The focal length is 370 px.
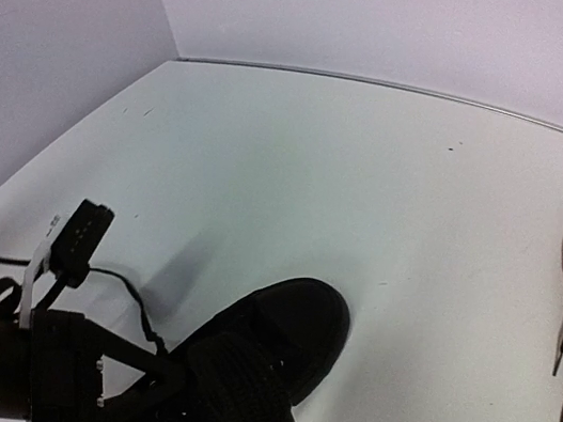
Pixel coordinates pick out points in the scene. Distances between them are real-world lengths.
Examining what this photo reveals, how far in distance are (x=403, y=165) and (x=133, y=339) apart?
331 millimetres

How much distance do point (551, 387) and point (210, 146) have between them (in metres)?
0.461

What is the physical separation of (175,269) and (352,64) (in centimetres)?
45.0

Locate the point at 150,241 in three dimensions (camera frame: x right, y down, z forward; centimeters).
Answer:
(-13.9, 3.3, 37.3)

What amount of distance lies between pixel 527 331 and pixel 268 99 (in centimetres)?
45.7

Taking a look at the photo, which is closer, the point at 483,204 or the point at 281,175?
the point at 483,204

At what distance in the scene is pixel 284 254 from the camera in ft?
1.104

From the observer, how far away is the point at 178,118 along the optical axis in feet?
1.813

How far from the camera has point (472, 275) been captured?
288mm

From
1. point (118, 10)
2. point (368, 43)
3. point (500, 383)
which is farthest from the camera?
point (118, 10)

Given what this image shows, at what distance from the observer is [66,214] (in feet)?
1.415

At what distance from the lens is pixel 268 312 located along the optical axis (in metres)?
0.261

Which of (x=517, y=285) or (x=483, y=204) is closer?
(x=517, y=285)

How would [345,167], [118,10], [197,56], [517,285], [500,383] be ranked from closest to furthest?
[500,383] < [517,285] < [345,167] < [118,10] < [197,56]

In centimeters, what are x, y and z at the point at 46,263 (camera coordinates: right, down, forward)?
(-14.5, 3.3, 19.5)

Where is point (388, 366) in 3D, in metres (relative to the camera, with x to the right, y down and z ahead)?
(0.080, 0.115, 0.248)

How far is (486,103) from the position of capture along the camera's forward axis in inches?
19.33

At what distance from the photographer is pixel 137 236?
381 mm

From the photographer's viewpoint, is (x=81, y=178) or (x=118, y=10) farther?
(x=118, y=10)

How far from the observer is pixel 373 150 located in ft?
1.393

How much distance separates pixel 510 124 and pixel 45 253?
0.529 metres

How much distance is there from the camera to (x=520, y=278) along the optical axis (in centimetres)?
27.5

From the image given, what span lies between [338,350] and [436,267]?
0.382 ft
